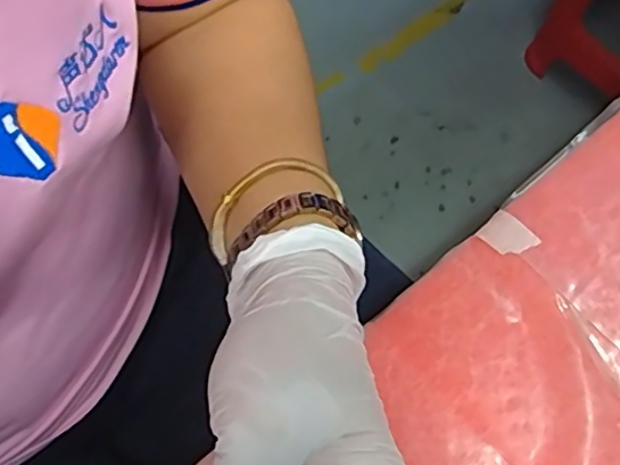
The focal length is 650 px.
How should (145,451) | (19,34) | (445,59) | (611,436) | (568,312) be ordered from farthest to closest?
(445,59) → (145,451) → (568,312) → (611,436) → (19,34)

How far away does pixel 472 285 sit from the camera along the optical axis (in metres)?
0.272

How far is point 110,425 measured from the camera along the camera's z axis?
0.454 m

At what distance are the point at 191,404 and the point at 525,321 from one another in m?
0.280

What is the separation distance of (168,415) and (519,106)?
0.978m

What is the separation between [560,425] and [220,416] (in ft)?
0.452

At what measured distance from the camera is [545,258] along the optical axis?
0.911 feet

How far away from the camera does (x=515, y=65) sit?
126.7cm

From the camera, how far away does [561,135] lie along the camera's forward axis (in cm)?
114.8

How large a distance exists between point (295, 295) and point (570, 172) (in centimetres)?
16.2

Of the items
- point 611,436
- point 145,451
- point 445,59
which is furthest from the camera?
point 445,59

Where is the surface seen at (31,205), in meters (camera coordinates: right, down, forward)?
(-0.095, -0.009, 0.240)

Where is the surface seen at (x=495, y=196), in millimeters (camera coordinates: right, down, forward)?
(333, -64, 1127)

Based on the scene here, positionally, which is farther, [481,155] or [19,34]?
[481,155]

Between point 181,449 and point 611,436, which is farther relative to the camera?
point 181,449

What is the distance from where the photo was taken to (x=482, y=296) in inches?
10.62

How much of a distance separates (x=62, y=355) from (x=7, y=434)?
1.76 inches

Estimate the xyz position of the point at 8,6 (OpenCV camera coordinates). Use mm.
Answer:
(-87, -66, 208)

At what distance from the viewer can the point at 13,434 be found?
336 mm

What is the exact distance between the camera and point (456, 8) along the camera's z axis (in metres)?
1.336

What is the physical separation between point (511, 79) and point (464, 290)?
1.094 meters

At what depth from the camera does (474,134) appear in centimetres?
119.2

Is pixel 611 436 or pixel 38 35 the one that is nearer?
pixel 38 35
